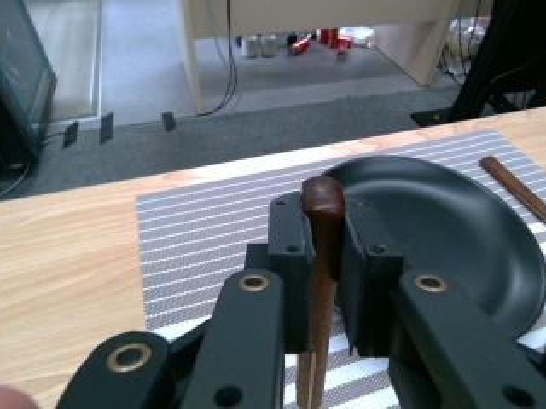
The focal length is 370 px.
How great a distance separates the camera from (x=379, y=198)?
1.207 feet

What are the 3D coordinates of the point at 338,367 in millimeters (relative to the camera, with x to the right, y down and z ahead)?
(47, 116, 262)

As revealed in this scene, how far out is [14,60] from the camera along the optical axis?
135.4 centimetres

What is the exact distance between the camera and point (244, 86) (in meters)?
1.90

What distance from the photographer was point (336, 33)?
7.326ft

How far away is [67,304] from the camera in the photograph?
29.6 centimetres

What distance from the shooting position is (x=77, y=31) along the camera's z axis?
2349mm

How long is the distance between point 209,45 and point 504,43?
1.53 metres

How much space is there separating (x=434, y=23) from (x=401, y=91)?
343mm

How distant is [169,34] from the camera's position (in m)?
2.35

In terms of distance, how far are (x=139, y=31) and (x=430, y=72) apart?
1797 mm

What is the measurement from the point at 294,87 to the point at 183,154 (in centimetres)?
73.0

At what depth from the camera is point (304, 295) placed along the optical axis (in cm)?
7.7

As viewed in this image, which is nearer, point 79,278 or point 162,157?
point 79,278

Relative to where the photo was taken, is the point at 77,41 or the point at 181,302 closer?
the point at 181,302

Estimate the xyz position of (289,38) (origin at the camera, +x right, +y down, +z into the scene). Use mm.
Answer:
(101, -1033, 2292)

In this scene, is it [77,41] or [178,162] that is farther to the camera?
[77,41]
